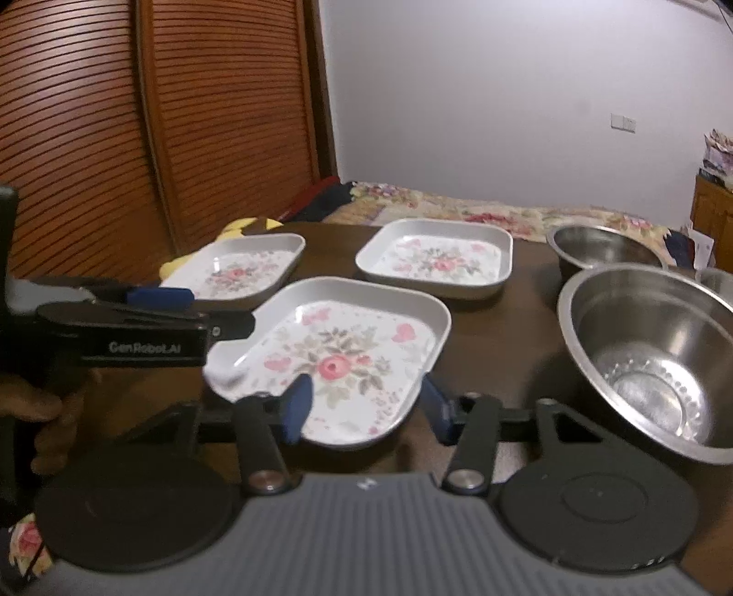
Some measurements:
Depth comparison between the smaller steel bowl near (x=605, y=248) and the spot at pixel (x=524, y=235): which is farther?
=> Of the smaller steel bowl near (x=605, y=248) and the spot at pixel (x=524, y=235), the camera is farther from the spot at pixel (x=524, y=235).
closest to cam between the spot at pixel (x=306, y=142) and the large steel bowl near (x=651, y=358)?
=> Of the two, the spot at pixel (x=306, y=142) and the large steel bowl near (x=651, y=358), the one nearest the camera is the large steel bowl near (x=651, y=358).
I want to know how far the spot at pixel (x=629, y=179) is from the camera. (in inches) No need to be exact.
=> Seen from the camera, the spot at pixel (x=629, y=179) lies at a depth of 62 in.
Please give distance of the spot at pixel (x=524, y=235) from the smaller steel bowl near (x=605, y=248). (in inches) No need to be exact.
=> The 3D distance between the spot at pixel (x=524, y=235) and the smaller steel bowl near (x=605, y=248) comes to 32 in.
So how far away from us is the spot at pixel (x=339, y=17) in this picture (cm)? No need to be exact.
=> The spot at pixel (x=339, y=17) is at a depth of 175 cm.
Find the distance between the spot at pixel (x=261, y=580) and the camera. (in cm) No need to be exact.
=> The spot at pixel (x=261, y=580) is at a depth of 3 cm.
